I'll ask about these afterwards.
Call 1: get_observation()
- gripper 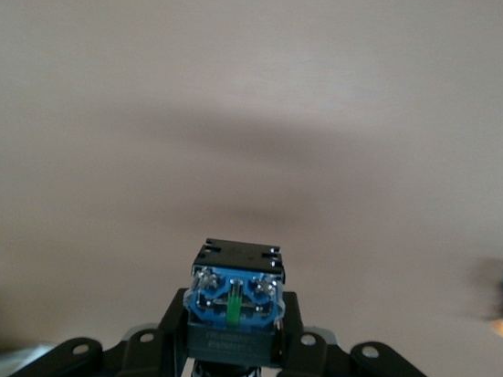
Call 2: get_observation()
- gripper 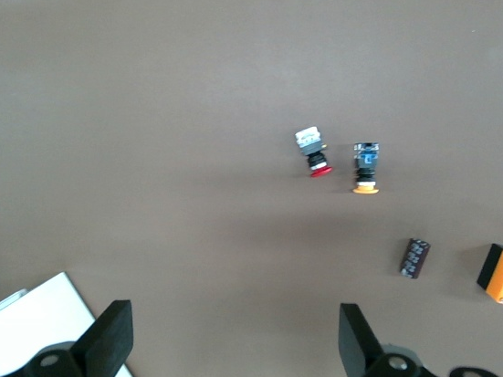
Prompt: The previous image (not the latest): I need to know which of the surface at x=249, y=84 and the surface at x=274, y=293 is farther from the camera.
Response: Looks like the surface at x=249, y=84.

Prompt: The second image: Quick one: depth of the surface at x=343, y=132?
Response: It's about 56.8 cm away.

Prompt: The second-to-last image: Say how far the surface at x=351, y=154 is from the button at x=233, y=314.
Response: About 29.6 cm.

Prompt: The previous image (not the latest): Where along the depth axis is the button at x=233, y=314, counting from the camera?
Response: 12.4 cm, roughly.

